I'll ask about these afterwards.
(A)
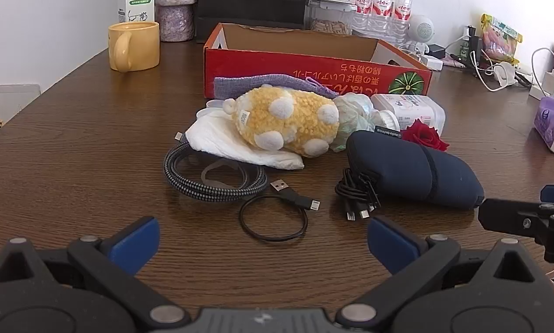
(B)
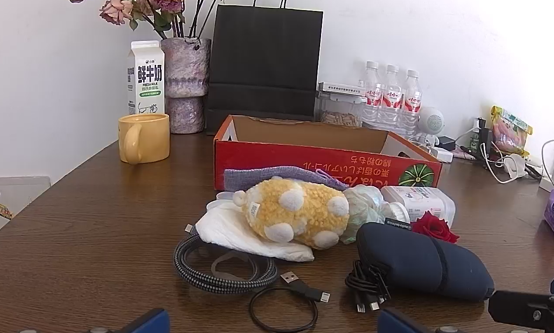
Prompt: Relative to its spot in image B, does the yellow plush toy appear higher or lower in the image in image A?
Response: Higher.

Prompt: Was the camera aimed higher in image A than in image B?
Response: No.

